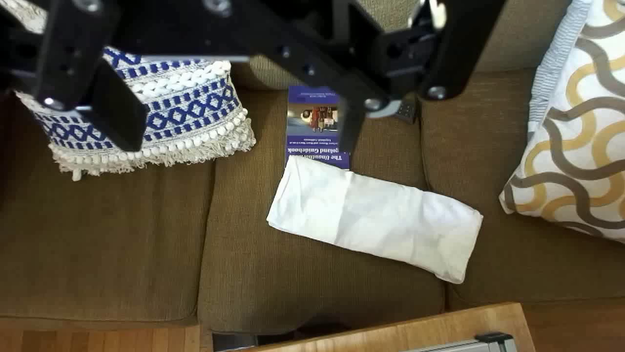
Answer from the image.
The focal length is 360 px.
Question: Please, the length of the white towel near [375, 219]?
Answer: 455 mm.

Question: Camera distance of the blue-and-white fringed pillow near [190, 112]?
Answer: 761 mm.

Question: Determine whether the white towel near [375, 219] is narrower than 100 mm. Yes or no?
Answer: No.

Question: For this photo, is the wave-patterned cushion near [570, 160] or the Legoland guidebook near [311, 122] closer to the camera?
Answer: The wave-patterned cushion.

